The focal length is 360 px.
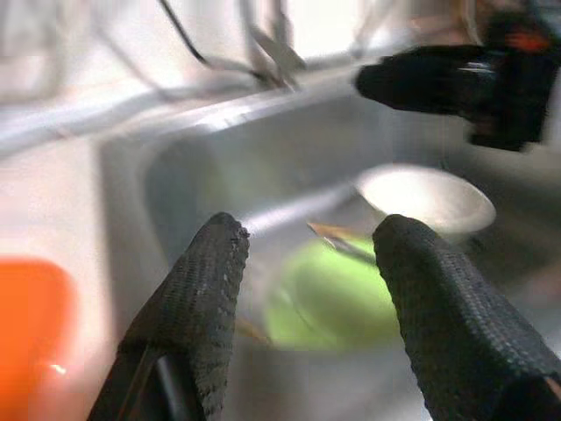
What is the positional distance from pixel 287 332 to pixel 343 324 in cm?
6.0

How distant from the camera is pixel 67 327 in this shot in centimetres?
18.5

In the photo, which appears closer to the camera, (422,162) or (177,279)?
(177,279)

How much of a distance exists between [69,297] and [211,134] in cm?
28.1

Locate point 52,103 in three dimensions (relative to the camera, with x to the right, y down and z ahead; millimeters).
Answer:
(-292, -142, 449)

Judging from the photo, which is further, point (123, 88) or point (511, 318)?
point (123, 88)

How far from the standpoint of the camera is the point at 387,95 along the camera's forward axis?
0.718ft

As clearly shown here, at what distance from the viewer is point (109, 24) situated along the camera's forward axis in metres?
0.438

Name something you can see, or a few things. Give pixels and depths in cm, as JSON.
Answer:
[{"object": "thin utensil", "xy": [337, 243], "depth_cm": 48.7}, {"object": "green plate", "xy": [329, 303], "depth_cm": 40.1}]

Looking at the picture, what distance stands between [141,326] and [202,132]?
1.292 ft

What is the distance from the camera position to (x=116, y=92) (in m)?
0.476

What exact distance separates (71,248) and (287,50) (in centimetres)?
34.6

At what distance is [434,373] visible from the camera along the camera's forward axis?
6.9 cm

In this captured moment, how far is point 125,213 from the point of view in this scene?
28.7 cm

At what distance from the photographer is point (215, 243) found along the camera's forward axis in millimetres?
82

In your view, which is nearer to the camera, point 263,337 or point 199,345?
point 199,345

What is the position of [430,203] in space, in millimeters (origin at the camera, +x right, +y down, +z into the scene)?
(211, -15, 496)

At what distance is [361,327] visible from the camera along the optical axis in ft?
1.196
